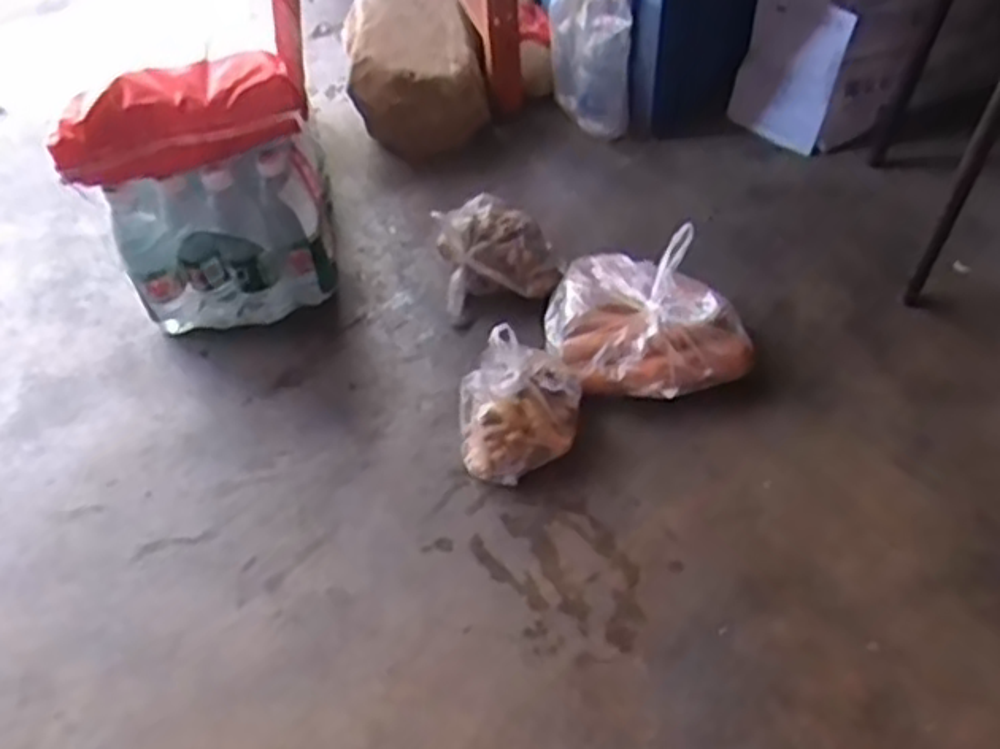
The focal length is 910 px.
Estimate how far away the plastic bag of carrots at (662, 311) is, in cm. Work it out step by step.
Edges: (552, 354), (726, 297)
Actual size ≈ 23.3 cm
Size in the image = √((726 − 552)² + (354 − 297)²) = 183 px
Distance = focal length × actual size / size in the image = 910 × 23.3 / 183 = 115.9 cm
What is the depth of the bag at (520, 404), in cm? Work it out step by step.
Edges: (506, 322), (506, 486)
Actual size ≈ 19.0 cm
Size in the image = 486 − 322 = 164 px
Distance = focal length × actual size / size in the image = 910 × 19.0 / 164 = 105.4 cm
